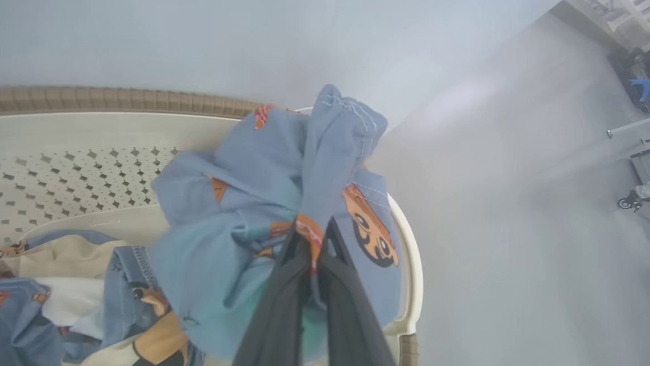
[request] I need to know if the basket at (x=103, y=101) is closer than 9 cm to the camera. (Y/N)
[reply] N
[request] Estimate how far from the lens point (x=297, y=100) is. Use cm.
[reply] I'd estimate 21.7 cm.
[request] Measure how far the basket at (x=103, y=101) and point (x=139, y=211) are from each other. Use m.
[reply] The distance is about 0.132 m.
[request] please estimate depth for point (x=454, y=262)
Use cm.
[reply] It's about 43.4 cm away.
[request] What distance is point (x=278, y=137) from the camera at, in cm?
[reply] It's roughly 12.1 cm from the lens.
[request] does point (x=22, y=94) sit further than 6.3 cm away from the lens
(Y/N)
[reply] Y
